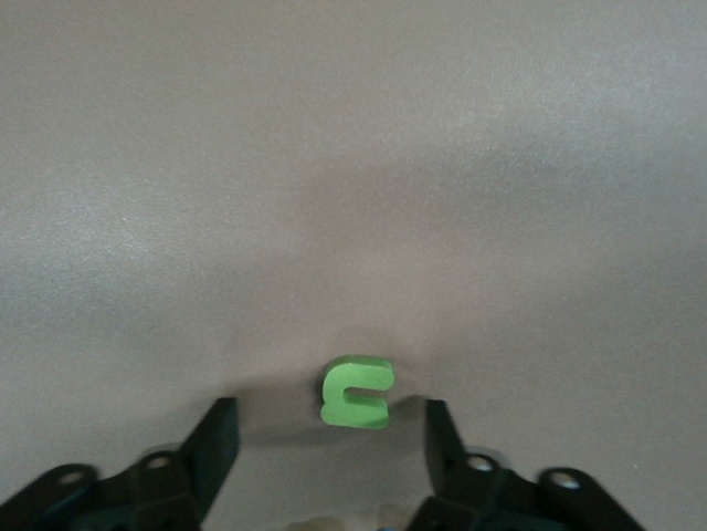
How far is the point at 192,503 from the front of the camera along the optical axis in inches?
3.48

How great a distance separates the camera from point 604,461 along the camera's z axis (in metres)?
0.161

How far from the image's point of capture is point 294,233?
0.147 m

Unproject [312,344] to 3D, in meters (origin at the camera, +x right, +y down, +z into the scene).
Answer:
(-0.016, 0.026, 0.152)

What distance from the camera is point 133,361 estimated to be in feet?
0.498

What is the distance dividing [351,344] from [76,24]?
0.452 ft

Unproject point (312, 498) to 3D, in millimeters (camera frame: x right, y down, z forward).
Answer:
(-17, 86, 160)

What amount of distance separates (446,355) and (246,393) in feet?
0.241

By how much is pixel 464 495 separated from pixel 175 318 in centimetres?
10.9

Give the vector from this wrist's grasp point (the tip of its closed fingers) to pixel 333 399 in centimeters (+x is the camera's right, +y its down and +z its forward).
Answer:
(0.2, -1.8, -1.7)

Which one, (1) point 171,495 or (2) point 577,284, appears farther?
(2) point 577,284

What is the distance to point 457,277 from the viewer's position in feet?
0.492

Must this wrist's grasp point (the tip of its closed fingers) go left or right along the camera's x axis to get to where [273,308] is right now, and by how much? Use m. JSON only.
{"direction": "left", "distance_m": 0.019}

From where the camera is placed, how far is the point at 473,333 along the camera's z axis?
15.3 cm

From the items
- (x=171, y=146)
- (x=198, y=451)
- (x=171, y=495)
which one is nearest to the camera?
(x=171, y=495)

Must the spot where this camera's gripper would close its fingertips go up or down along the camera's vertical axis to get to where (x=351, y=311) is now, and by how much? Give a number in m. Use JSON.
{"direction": "up", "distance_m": 0.048}

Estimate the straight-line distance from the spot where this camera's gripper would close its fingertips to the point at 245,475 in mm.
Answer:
35

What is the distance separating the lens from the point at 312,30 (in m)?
0.138

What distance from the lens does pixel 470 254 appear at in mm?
149

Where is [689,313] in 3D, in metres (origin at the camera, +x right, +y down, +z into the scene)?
(0.121, 0.016, 0.154)

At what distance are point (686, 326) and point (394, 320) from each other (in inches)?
4.20

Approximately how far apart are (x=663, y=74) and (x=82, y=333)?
218mm

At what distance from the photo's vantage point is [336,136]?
14.2 centimetres

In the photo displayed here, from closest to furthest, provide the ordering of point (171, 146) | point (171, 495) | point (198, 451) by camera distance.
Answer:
point (171, 495) → point (198, 451) → point (171, 146)

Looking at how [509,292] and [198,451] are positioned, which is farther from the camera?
[509,292]

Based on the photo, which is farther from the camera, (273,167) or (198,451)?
(273,167)

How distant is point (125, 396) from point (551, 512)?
0.461 feet
